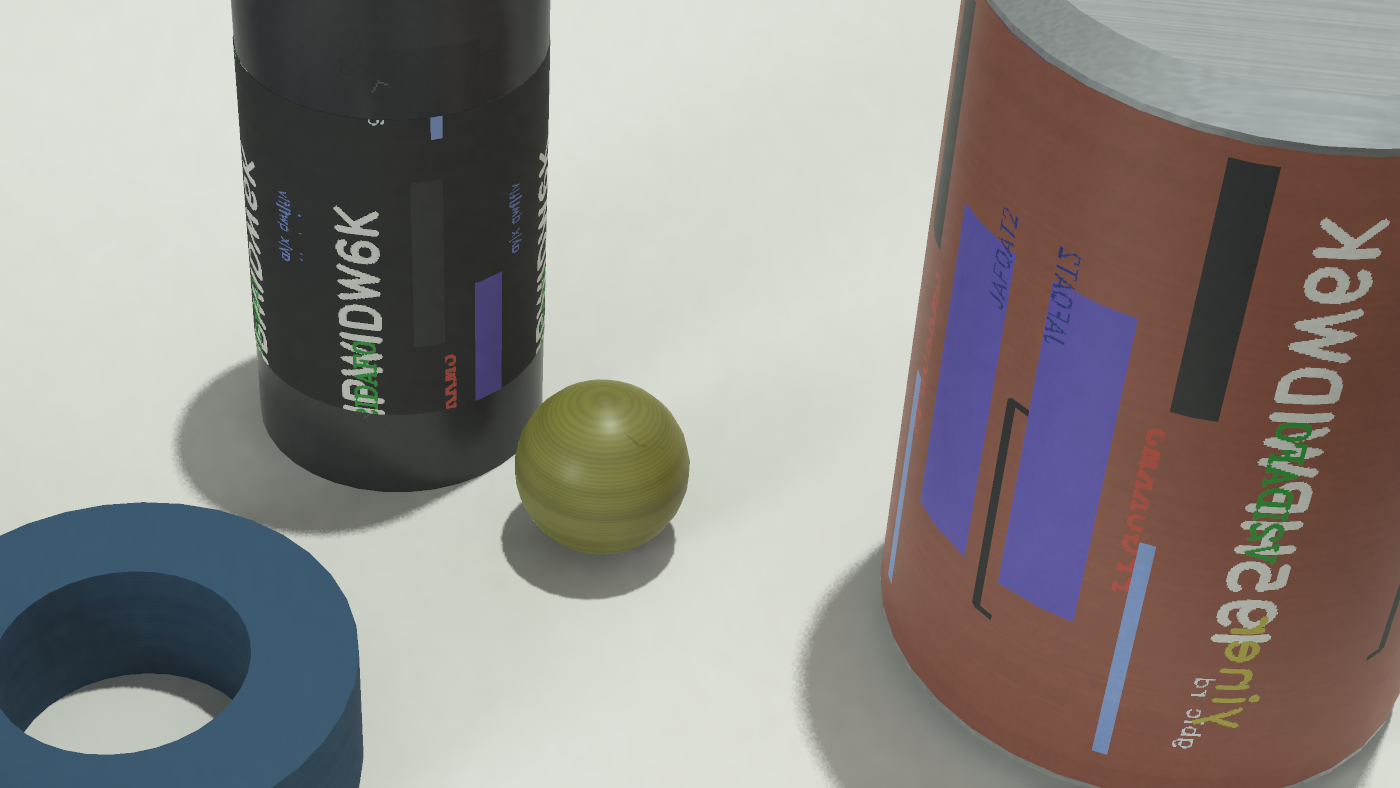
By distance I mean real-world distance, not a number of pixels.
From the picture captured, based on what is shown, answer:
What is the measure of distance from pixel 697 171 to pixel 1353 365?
179mm

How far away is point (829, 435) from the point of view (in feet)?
1.246

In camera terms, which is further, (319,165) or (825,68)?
(825,68)

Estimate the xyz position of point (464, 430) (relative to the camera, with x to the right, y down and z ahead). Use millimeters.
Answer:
(-34, 5, 360)

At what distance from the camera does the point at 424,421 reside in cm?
35.6

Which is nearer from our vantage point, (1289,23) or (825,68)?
(1289,23)

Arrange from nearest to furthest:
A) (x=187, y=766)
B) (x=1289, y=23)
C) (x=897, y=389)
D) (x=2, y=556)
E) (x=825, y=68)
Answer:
(x=1289, y=23) < (x=187, y=766) < (x=2, y=556) < (x=897, y=389) < (x=825, y=68)

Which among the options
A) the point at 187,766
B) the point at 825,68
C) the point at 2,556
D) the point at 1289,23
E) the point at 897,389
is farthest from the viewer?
the point at 825,68

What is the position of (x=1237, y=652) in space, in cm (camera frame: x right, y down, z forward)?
(6.6, 3.2, 30.2)

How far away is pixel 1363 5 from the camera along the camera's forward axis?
271mm

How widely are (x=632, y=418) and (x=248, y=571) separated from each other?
0.057 metres

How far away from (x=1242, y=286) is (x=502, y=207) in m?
0.113

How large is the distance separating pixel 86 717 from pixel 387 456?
5.9 centimetres

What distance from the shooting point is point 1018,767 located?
1.078ft

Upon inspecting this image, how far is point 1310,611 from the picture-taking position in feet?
0.983

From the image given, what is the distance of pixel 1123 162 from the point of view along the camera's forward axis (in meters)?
0.265

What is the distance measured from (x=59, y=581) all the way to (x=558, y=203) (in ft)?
0.437

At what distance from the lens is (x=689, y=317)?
40.1cm

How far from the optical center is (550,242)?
415 mm

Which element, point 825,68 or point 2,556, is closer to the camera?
point 2,556

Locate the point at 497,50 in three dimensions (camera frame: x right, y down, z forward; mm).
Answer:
(-27, -45, 323)

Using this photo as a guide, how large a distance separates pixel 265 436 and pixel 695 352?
0.229 feet

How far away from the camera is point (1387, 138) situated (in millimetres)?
256
